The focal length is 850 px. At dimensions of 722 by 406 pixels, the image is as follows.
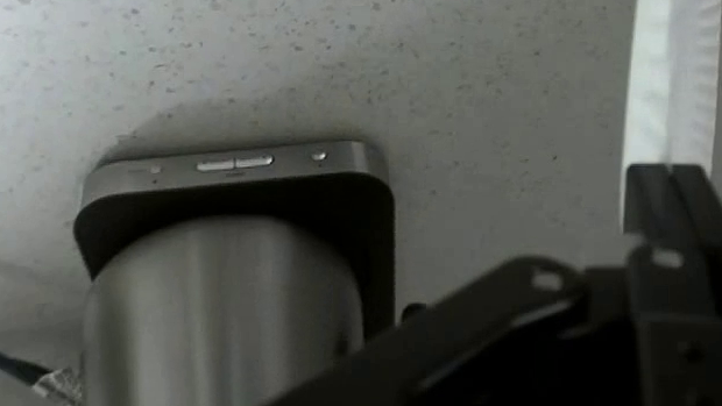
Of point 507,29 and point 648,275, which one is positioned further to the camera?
point 507,29

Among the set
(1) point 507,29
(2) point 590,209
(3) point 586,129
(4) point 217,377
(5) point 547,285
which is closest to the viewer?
(5) point 547,285

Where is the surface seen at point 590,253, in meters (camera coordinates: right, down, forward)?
(0.173, 0.039, 0.630)

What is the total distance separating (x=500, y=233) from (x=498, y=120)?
0.357ft

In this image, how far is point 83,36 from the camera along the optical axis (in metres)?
0.444

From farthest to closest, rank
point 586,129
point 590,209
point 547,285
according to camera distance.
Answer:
point 590,209 > point 586,129 > point 547,285

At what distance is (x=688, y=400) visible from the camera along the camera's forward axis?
0.087m

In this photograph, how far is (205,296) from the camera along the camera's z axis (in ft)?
1.519

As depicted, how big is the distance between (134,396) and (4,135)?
0.510ft

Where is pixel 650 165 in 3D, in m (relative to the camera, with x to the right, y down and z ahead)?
(0.055, -0.007, 0.157)

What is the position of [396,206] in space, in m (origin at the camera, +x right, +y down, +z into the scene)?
(0.024, 0.002, 0.563)

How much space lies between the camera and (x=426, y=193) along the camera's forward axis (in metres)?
0.558

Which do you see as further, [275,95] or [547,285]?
[275,95]

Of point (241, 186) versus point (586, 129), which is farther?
point (586, 129)

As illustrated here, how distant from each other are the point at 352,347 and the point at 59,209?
7.30 inches

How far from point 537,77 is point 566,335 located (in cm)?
39.5

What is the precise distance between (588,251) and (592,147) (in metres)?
0.113

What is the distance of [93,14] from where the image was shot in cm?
43.5

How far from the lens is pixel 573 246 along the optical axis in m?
0.619

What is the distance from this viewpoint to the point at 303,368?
0.453m

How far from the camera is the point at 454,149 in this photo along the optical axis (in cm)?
53.2

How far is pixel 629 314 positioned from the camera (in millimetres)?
115

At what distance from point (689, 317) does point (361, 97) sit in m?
0.399
